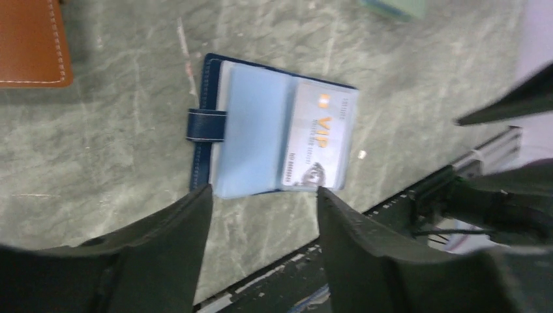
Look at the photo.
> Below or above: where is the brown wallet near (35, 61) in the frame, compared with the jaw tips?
above
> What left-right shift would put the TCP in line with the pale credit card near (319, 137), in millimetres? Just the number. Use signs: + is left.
-43
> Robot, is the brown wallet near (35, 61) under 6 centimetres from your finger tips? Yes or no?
no
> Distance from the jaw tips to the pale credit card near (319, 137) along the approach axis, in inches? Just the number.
3.4
